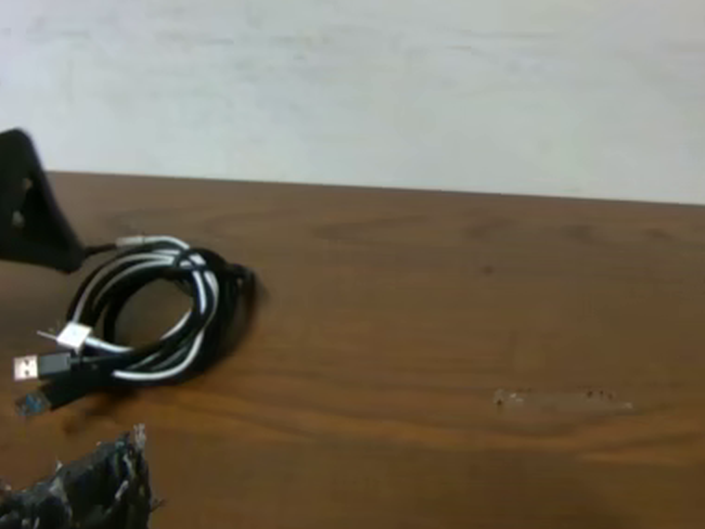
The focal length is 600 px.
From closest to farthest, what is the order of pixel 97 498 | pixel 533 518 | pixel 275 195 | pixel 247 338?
pixel 97 498
pixel 533 518
pixel 247 338
pixel 275 195

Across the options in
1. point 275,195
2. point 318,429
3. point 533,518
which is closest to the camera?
point 533,518

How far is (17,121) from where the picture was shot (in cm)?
65.7

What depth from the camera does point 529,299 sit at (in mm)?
435

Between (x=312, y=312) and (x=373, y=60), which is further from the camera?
(x=373, y=60)

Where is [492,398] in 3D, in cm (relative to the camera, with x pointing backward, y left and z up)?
(-34.6, -8.3, -7.9)

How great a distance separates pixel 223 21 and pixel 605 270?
0.405m

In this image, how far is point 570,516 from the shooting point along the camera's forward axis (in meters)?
0.272

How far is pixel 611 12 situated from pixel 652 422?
363mm

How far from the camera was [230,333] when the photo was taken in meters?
0.413

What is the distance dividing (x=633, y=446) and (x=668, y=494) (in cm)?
3.2

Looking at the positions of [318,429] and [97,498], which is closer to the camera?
[97,498]

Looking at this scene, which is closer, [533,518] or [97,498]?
[97,498]

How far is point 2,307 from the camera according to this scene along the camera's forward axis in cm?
45.1

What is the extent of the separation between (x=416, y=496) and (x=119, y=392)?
18.6 cm

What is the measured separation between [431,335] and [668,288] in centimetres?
19.9

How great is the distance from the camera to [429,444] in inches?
12.48

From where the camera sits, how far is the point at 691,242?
19.76 inches

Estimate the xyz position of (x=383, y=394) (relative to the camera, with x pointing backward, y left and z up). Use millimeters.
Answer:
(-354, -19, -76)

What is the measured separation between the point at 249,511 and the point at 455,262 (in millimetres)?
264

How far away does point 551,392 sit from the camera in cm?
34.7

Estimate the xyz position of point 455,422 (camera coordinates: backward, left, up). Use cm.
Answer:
(-33.1, -5.8, -8.8)

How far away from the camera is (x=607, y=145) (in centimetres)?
55.5
